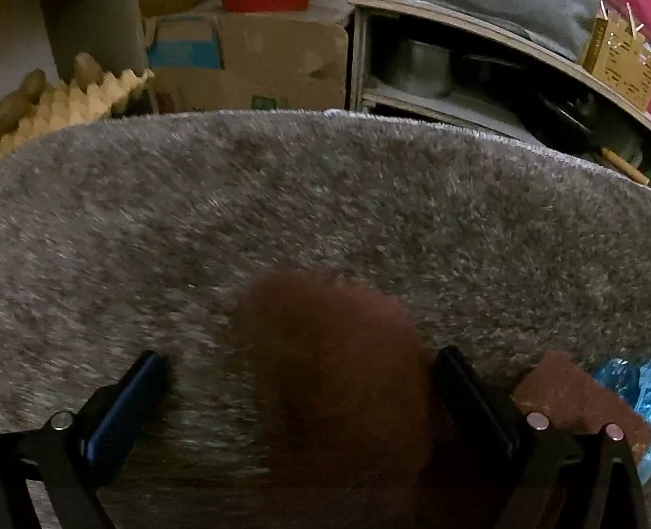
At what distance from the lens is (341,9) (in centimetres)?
44.4

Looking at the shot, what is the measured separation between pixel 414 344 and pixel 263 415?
0.199 feet

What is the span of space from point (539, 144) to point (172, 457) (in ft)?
2.527

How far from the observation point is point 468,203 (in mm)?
161

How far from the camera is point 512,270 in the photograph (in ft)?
0.466

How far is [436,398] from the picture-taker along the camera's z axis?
108 mm

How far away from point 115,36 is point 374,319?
60.5cm

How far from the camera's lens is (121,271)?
0.400 ft

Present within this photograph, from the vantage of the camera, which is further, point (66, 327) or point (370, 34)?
point (370, 34)

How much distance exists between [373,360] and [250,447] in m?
0.053

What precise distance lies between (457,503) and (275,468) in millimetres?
65

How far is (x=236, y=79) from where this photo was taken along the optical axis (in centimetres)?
44.1

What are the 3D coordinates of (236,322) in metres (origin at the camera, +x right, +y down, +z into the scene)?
(-0.033, 0.022, 0.117)

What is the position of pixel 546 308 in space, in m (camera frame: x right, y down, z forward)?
(0.108, 0.021, 0.132)

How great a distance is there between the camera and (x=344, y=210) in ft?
0.493

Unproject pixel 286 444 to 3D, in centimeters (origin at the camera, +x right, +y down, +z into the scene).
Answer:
(-1.2, 5.9, 9.5)

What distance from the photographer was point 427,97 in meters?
0.598

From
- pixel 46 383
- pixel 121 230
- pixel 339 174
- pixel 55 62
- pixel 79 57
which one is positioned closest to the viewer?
pixel 46 383

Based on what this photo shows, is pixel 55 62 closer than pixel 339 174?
No

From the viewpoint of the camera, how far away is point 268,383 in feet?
0.348

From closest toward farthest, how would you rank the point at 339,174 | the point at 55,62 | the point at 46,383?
the point at 46,383 → the point at 339,174 → the point at 55,62

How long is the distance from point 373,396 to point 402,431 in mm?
17
